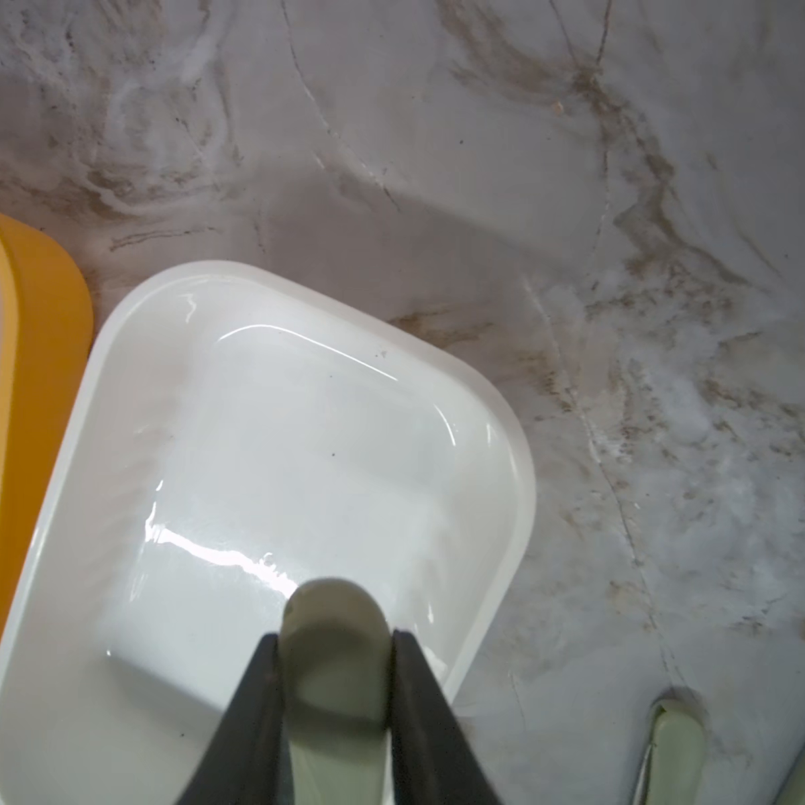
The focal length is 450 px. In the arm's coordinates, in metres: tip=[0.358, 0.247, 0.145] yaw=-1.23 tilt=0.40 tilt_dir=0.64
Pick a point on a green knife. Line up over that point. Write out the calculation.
Green knife: pixel (335, 608)
Where the gripper would land: (341, 658)
Offset right in the image ≈ -0.001 m
Offset up in the image ≈ 0.015 m
Image right, in the arm's axes = (cos(yaw), sin(yaw)) = (cos(-1.23), sin(-1.23)) = (0.334, -0.942)
Image up, in the arm's axes = (-sin(yaw), cos(yaw)) = (0.942, 0.334)
Move = offset right * image right + offset up * image up = -0.001 * (0.334, -0.942) + 0.015 * (0.942, 0.334) = (0.014, 0.006) m
Target = tip + move = (0.358, 0.247) + (0.014, 0.006) = (0.372, 0.253) m
Distance to move = sqrt(0.014^2 + 0.006^2) = 0.015 m
Lined up already (within 0.02 m)? 0.015 < 0.02, so yes
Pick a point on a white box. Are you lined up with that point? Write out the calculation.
White box: pixel (520, 488)
Where the gripper would land: (341, 658)
Offset right in the image ≈ 0.051 m
Offset up in the image ≈ 0.020 m
Image right, in the arm's axes = (cos(yaw), sin(yaw)) = (cos(-1.23), sin(-1.23)) = (0.334, -0.942)
Image up, in the arm's axes = (-sin(yaw), cos(yaw)) = (0.942, 0.334)
Move = offset right * image right + offset up * image up = 0.051 * (0.334, -0.942) + 0.020 * (0.942, 0.334) = (0.036, -0.041) m
Target = tip + move = (0.358, 0.247) + (0.036, -0.041) = (0.394, 0.206) m
Distance to move = sqrt(0.036^2 + (-0.041)^2) = 0.055 m
Lined up (within 0.02 m)? 0.055 >= 0.02, so no
